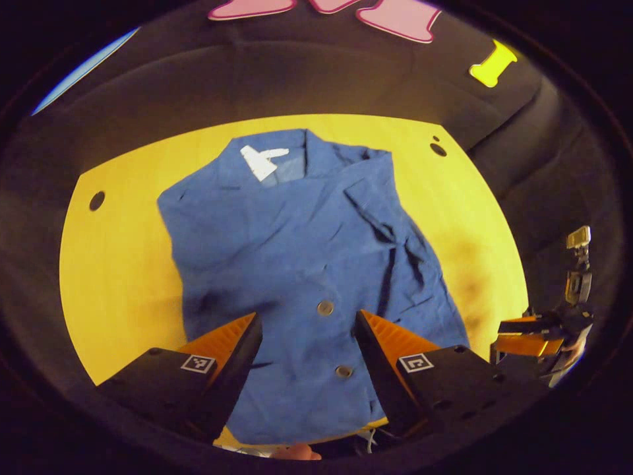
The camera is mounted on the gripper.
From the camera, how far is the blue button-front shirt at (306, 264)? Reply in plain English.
29.0cm from the camera.
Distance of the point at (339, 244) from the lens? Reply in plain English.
30.8cm from the camera.
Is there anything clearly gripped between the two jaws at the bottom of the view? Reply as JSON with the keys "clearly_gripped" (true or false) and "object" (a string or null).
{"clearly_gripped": false, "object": null}
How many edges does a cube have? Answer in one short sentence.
A cube has twelve edges.
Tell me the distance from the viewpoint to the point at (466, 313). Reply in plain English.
The depth is 29.7cm.
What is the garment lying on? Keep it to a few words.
A yellowish tabletop.
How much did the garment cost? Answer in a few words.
Can't tell from the photo.
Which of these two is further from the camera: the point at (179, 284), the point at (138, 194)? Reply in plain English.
The point at (138, 194).
